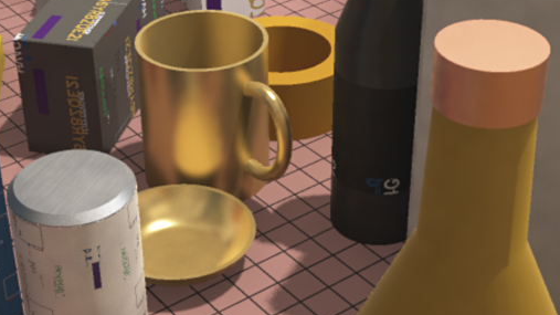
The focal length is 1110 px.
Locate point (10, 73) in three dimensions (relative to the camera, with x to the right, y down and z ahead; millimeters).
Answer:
(-223, -69, 904)

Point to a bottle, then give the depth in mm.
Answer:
(378, 70), 642 mm

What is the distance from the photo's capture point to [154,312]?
65.8 cm

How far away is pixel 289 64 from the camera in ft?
2.905

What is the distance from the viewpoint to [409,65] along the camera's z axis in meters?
0.643

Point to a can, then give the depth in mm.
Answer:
(81, 270), 549 mm

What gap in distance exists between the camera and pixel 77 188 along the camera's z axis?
55.3 centimetres

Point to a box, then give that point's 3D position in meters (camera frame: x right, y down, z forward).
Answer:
[87, 55], at (-0.131, -0.069, 0.746)

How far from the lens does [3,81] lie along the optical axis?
89.3 centimetres

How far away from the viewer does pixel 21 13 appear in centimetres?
99.7

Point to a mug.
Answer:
[209, 104]

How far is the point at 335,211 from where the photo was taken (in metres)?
0.719

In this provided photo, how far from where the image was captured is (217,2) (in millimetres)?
965
